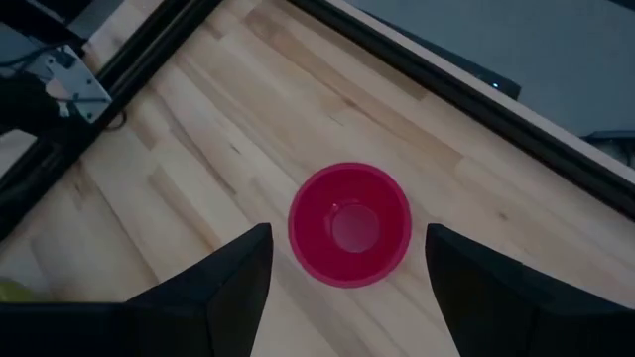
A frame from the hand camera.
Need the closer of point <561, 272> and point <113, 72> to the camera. Point <561, 272> is closer to the camera.
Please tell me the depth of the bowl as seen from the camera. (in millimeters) 346 millimetres or so.
